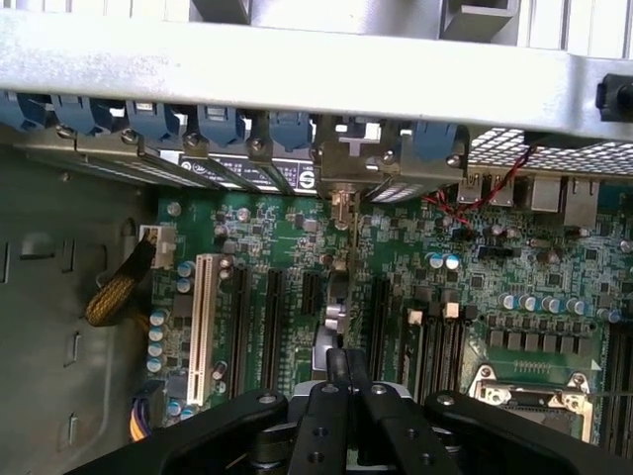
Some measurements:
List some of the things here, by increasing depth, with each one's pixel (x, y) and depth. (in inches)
red wire: [439, 201], 8.6 in
green circuit board: [537, 293], 9.1 in

